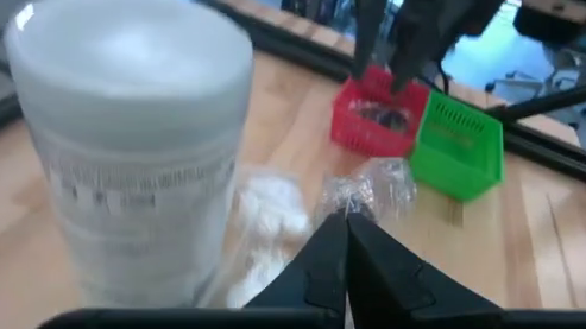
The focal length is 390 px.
Query: which of the spot at pixel (276, 264) and the spot at pixel (233, 114) does the camera see from farther away
Result: That would be the spot at pixel (276, 264).
Query: which of the spot at pixel (24, 284) and the spot at pixel (86, 58) does the camera see from farther away
Result: That would be the spot at pixel (24, 284).
Query: which of the spot at pixel (43, 40) and the spot at pixel (183, 303) does the camera see from farther away
Result: That would be the spot at pixel (183, 303).
Query: Give me the range from the camera to the spot at pixel (403, 291).
Result: 6.2 centimetres or so.
